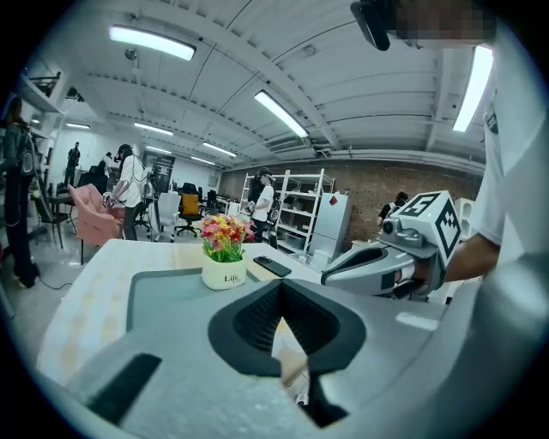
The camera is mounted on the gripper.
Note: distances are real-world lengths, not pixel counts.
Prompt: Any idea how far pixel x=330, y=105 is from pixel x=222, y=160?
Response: approximately 4.90m

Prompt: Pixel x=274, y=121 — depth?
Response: approximately 2.54m

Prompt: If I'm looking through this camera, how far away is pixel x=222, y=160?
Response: approximately 5.21m

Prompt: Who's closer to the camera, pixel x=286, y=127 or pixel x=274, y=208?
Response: pixel x=274, y=208

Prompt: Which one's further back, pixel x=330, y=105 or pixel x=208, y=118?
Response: pixel x=208, y=118

